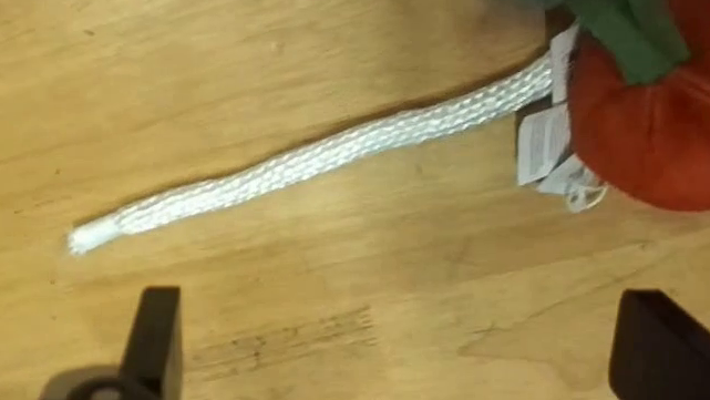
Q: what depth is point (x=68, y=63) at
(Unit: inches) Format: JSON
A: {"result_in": 12.6}
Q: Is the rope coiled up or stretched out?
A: Stretched out
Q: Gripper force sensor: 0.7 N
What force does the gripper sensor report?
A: 0.7 N
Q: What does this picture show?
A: A white braided rope lies on a wooden surface beside a red and green fabric object with white tags, with dark gripper fingers at the bottom edge.
